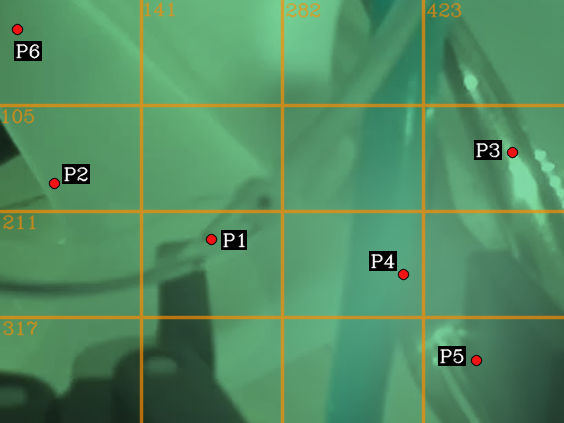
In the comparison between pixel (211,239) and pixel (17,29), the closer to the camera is pixel (211,239).
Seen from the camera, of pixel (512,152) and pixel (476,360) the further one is pixel (512,152).
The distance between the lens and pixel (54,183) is 7.5in.
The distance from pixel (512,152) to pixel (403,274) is 1.5in.
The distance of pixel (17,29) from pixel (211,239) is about 3.7in.
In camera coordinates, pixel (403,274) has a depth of 7.0in.
